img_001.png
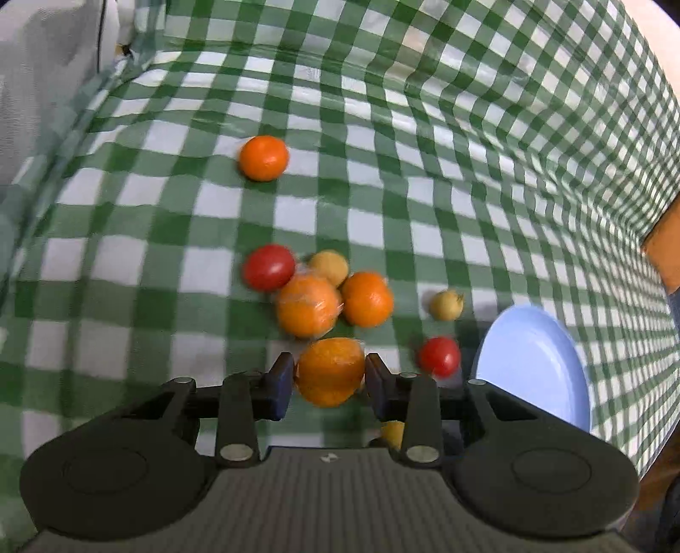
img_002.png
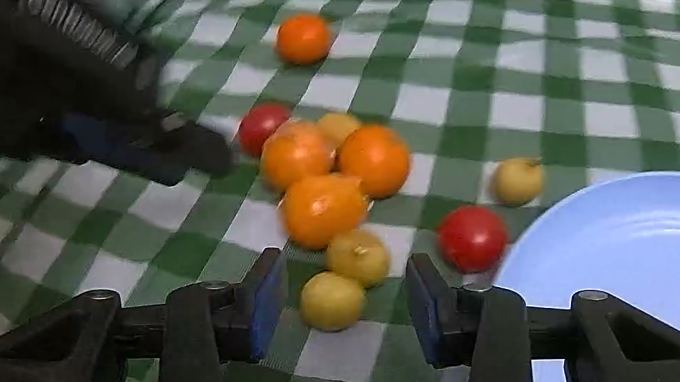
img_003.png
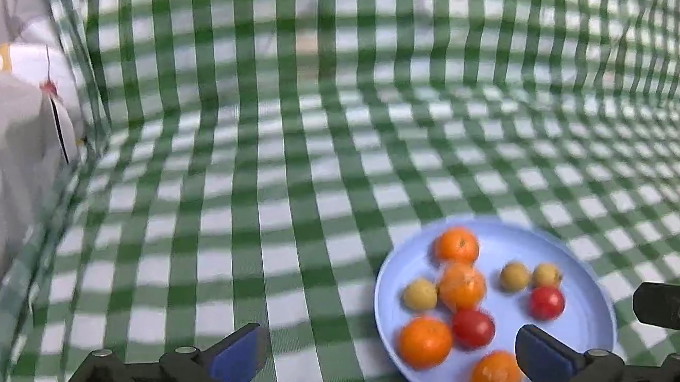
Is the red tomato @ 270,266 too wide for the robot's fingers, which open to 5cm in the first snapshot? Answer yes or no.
No.
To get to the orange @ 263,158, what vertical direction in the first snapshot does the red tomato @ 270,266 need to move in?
Up.
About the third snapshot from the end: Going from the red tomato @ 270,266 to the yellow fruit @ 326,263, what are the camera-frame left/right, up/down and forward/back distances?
Right 3.5cm, then up 0.2cm, then forward 2.1cm.
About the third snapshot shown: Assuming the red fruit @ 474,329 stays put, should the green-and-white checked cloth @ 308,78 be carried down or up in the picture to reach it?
Down.
